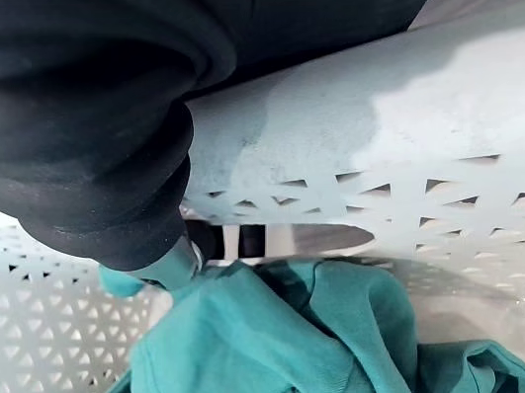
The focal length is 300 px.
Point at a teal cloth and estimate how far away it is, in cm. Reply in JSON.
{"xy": [287, 360], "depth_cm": 10.8}
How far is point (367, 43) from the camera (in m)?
0.06
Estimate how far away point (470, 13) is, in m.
0.06
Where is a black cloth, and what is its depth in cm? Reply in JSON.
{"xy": [65, 82], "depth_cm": 3.7}
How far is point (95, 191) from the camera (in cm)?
6.0
